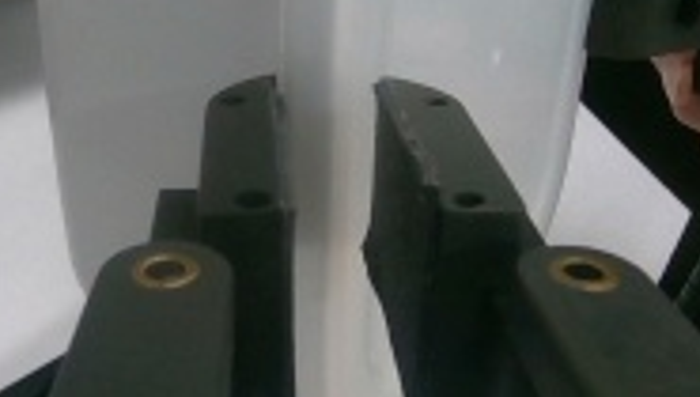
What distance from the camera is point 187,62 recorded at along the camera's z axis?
0.459 feet

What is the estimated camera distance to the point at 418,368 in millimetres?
90

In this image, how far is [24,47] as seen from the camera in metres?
0.31

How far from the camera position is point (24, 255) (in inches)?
10.11

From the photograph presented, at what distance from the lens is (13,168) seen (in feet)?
0.90

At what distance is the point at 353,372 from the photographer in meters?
0.14

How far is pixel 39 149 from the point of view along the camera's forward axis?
285 mm

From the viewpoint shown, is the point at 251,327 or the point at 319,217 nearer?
the point at 251,327

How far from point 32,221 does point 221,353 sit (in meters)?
0.22

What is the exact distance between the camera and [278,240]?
0.08 metres

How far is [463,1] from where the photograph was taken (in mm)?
165

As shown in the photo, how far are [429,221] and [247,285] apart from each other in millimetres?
20

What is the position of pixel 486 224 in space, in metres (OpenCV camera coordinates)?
(0.013, 0.003, 0.084)

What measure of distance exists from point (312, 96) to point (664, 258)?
0.48 meters

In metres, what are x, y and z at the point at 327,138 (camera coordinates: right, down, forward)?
(-0.004, -0.009, 0.119)

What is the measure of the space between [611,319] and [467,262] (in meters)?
0.02

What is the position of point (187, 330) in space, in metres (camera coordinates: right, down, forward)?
(-0.013, 0.011, 0.066)

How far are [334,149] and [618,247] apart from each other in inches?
16.99

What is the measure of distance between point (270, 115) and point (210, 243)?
0.03 m
